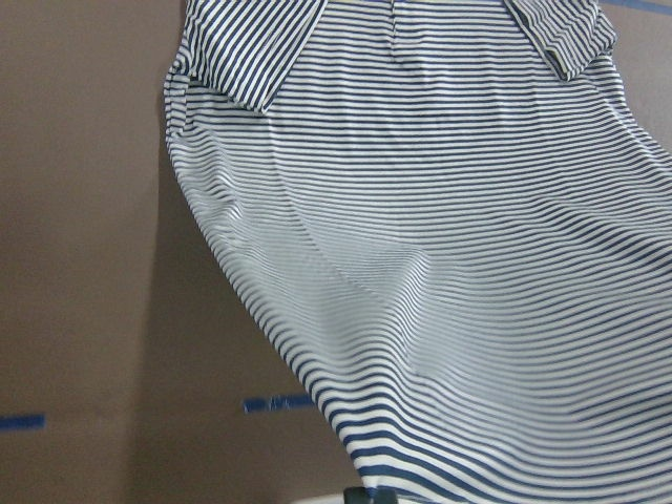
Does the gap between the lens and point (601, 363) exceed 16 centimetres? yep
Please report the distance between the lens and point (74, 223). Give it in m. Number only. 0.374
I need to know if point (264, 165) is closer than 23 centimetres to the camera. nope
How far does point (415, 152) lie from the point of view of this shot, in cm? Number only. 46.6
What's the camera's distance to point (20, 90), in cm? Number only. 36.8
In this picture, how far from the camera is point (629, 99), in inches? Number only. 21.2
